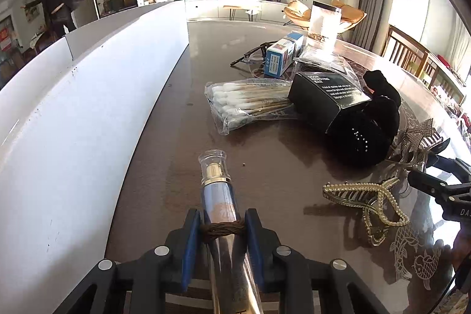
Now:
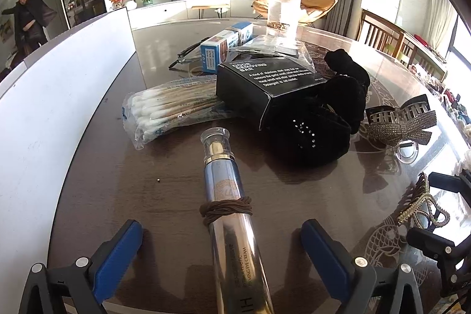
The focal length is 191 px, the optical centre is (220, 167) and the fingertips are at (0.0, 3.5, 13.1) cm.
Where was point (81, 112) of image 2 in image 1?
[147, 93]
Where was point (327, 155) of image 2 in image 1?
[373, 159]
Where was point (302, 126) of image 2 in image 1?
[358, 134]
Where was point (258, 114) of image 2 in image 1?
[325, 120]
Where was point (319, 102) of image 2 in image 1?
[367, 116]
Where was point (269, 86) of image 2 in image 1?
[337, 99]
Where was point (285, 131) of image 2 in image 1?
[345, 136]
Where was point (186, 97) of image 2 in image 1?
[264, 95]
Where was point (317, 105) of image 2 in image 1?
[367, 119]
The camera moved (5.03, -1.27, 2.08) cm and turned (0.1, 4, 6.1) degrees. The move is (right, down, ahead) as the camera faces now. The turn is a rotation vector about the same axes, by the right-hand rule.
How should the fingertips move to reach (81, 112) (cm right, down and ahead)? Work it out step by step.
In image 1: (147, 93)
Lens distortion: too large to triangulate
Depth ≈ 16.2 cm
Right of the camera ≈ -15.2 cm
Down from the camera ≈ -6.1 cm
From the fingertips = (right, down, depth) - fingertips = (-15.2, -6.1, 16.2) - (0.0, 3.5, 13.1) = (-15.2, -9.6, 3.1) cm
If I closed now, would that point be between the fingertips? no
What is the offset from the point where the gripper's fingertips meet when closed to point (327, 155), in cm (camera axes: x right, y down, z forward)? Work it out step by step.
In image 1: (373, 159)
Lens distortion: too large to triangulate
Depth ≈ 11.4 cm
Right of the camera ≈ 7.3 cm
Down from the camera ≈ -0.9 cm
From the fingertips = (right, down, depth) - fingertips = (7.3, -0.9, 11.4) - (0.0, 3.5, 13.1) = (7.3, -4.4, -1.7) cm
If I closed now, would that point be between the fingertips? no
